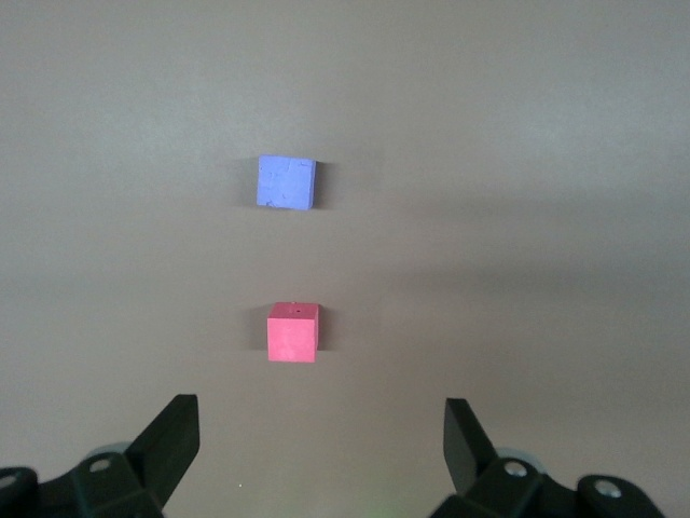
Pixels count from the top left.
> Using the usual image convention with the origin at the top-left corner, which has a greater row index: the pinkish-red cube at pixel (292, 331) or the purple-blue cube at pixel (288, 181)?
The pinkish-red cube.
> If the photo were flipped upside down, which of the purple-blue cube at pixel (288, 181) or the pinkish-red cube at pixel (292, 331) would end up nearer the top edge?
The pinkish-red cube.
